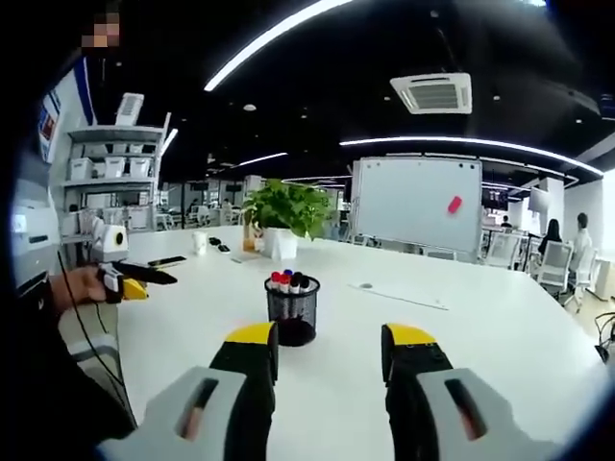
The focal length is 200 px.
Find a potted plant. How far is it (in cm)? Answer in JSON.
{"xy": [289, 211], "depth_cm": 74.3}
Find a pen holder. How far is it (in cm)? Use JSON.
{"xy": [293, 311], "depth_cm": 28.3}
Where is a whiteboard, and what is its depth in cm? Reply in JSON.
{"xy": [402, 196], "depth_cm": 128.9}
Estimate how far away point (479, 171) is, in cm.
93.6
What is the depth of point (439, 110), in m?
2.040
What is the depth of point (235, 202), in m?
5.303
